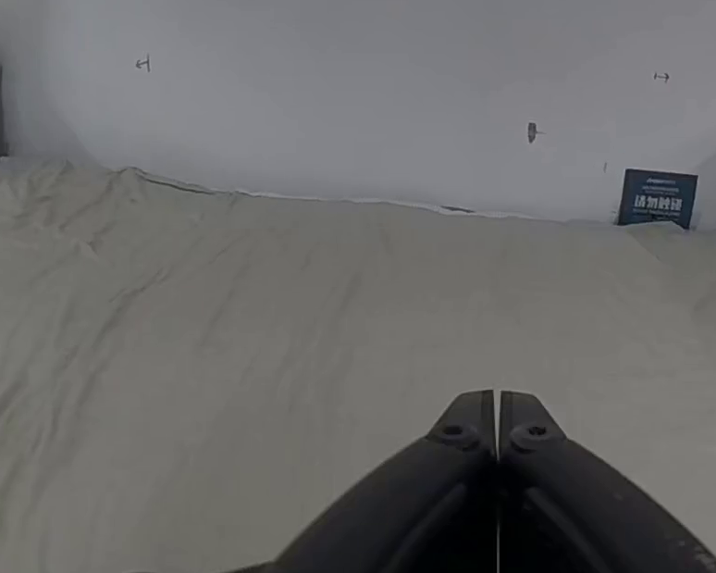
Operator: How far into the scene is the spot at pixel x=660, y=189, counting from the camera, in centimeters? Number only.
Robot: 102.1
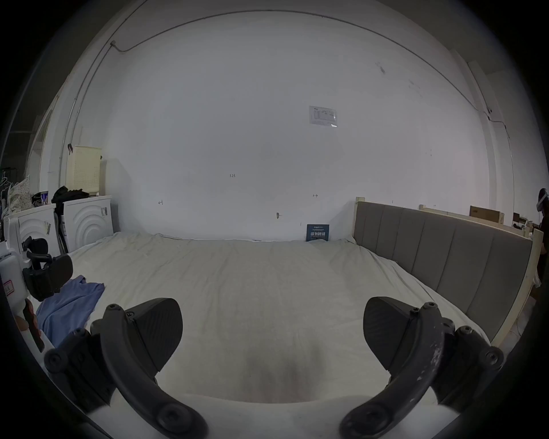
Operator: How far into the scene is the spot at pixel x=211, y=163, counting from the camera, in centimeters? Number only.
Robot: 110.7
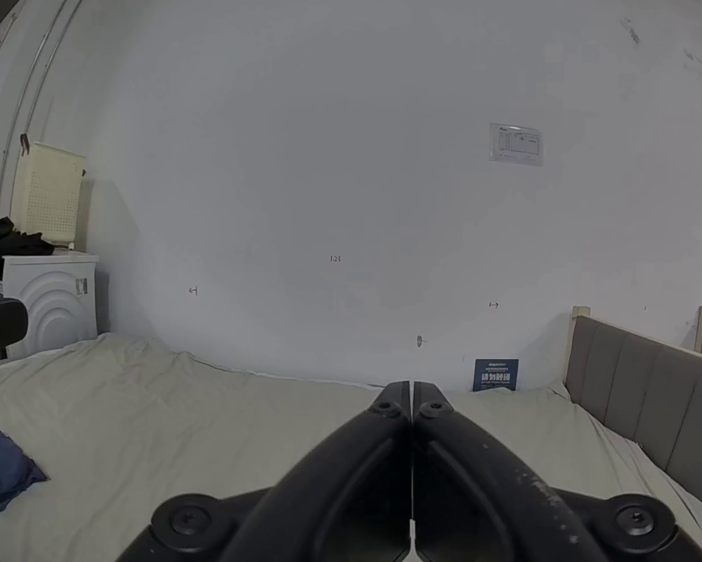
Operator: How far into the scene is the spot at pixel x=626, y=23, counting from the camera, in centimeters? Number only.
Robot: 86.1
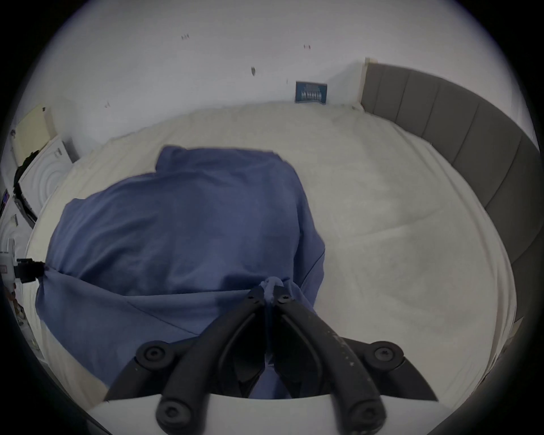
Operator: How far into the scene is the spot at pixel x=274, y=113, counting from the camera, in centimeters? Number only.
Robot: 46.9
